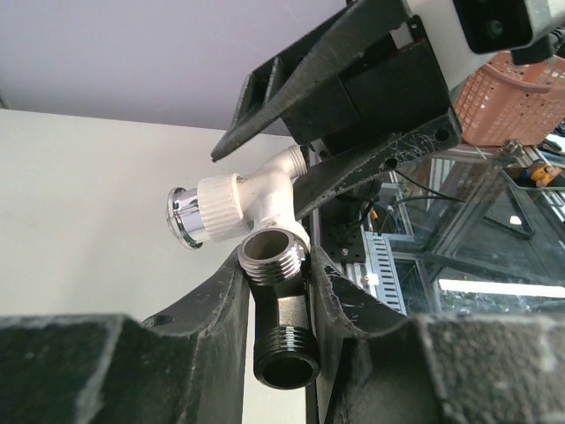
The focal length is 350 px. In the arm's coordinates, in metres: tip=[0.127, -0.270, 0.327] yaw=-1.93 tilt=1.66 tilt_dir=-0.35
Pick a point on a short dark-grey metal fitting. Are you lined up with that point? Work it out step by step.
Short dark-grey metal fitting: at (282, 309)
Going straight down, the gripper lands at: (280, 255)
Gap right in the image ≈ 0.000 m
Gap up in the image ≈ -0.033 m
Image right, in the arm's axes = (cos(yaw), sin(yaw)) = (cos(-1.93), sin(-1.93)) = (-0.352, -0.936)
Image up, in the arm's axes = (-sin(yaw), cos(yaw)) = (0.936, -0.352)
Move = gap right × image right + gap up × image up = 0.000 × (-0.352, -0.936) + (-0.033) × (0.936, -0.352) = (-0.031, 0.012) m
Target = tip + move = (0.127, -0.270) + (-0.031, 0.012) = (0.096, -0.258) m
Length of the move = √((-0.031)² + 0.012²) = 0.033 m
Lined up (within 0.02 m)? 0.033 ≥ 0.02, so no
